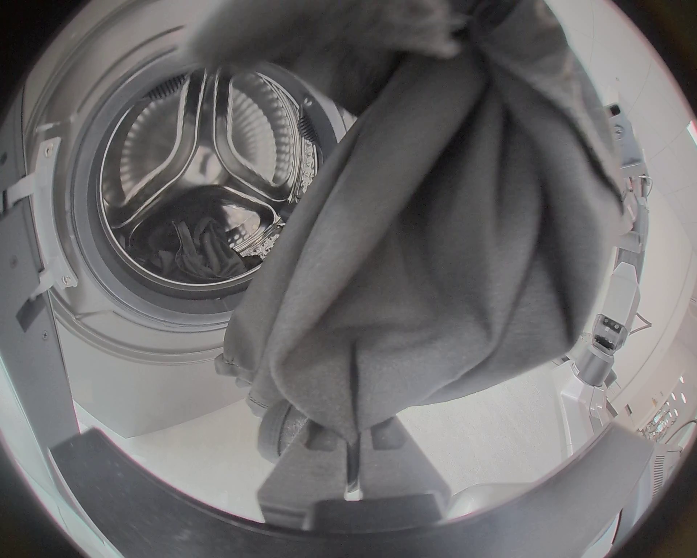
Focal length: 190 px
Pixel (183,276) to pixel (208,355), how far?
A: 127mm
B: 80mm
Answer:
A
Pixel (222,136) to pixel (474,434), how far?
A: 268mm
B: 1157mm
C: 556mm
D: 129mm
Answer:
B
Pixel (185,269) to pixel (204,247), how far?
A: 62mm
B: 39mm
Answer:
A
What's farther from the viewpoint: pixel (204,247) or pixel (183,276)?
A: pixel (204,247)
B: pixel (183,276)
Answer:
A
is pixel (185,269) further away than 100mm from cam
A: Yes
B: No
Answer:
A
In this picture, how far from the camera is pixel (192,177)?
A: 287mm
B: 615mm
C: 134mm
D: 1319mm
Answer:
A
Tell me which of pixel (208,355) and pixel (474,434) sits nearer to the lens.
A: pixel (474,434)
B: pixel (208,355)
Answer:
B
